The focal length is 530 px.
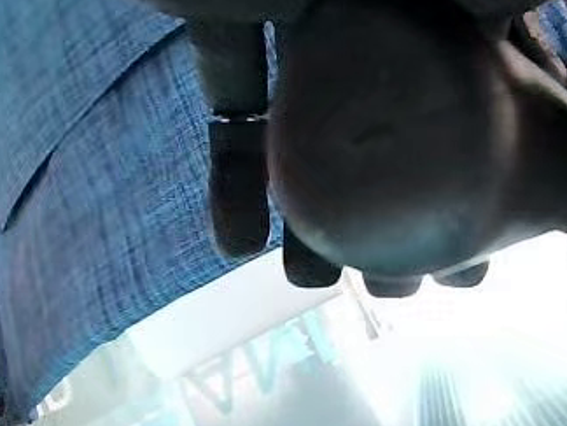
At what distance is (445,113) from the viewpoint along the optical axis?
5.9cm

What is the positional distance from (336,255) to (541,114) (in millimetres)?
32

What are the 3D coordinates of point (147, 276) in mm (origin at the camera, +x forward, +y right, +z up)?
(254, -60, -28)

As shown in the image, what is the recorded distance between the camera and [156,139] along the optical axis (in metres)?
0.257

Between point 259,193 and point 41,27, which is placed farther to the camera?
point 41,27

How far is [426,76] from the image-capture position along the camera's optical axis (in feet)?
0.196

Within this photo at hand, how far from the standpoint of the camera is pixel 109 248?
27.5 cm

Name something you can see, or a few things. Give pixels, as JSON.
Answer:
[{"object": "blue backrest", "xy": [28, 144]}]

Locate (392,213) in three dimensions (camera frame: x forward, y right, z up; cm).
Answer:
(6.3, 1.3, 0.0)

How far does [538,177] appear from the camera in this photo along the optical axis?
0.208ft

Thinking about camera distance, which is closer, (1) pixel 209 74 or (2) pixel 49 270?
(1) pixel 209 74

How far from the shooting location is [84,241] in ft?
0.945

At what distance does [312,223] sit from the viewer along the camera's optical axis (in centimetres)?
6.9

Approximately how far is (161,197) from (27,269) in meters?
0.125

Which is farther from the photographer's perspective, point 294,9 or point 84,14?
point 84,14

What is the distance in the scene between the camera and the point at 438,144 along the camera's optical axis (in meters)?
0.060

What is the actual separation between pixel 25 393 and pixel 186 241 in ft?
0.576
